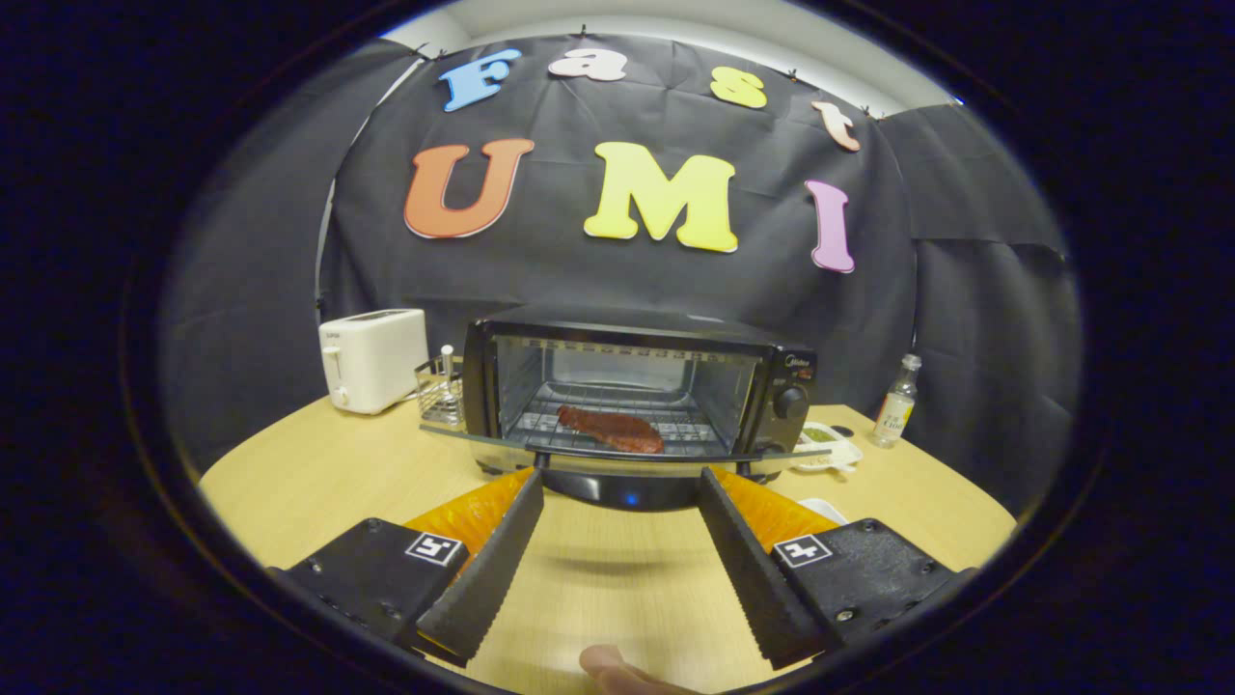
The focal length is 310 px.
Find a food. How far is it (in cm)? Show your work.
Location: (612, 428)
Endpoints: (558, 421), (662, 439)
Size in pixels = √((662 − 558)² + (439 − 421)²) = 106 px
Physical size ≈ 12.2 cm
Distance = focal length × physical size ÷ size in pixels = 310 × 12.2 ÷ 106 = 35.7 cm
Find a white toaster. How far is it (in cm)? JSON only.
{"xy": [373, 359], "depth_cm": 37.1}
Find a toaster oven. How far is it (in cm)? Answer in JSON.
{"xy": [637, 397], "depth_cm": 47.4}
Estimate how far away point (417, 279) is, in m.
0.579
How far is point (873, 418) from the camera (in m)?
0.780
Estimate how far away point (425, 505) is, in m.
0.230
